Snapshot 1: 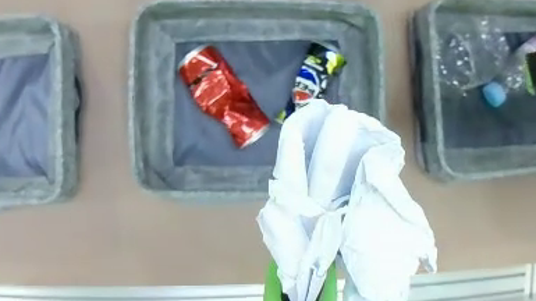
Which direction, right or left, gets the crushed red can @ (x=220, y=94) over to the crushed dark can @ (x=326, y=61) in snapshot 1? right
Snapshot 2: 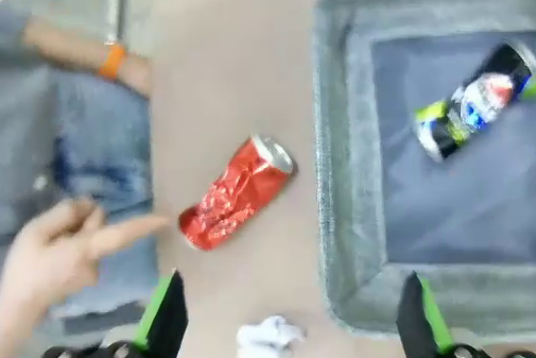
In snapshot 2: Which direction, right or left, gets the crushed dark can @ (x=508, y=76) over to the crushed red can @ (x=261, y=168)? left
